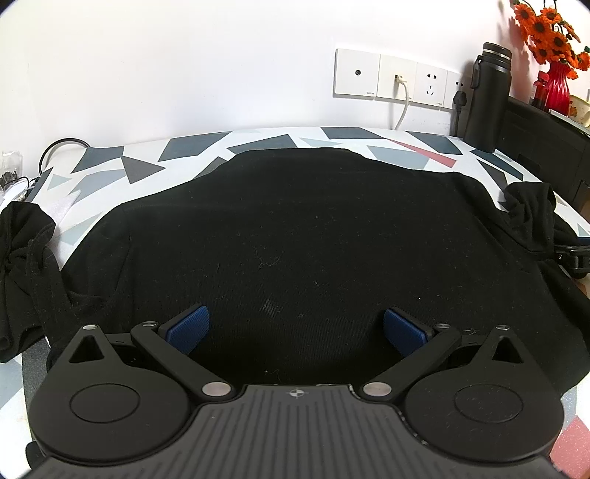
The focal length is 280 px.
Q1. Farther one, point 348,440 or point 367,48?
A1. point 367,48

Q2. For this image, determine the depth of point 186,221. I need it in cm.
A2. 19.6

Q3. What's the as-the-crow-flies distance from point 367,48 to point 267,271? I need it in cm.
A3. 41.5

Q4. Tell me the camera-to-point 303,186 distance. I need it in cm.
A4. 24.6

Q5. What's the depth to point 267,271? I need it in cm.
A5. 16.6

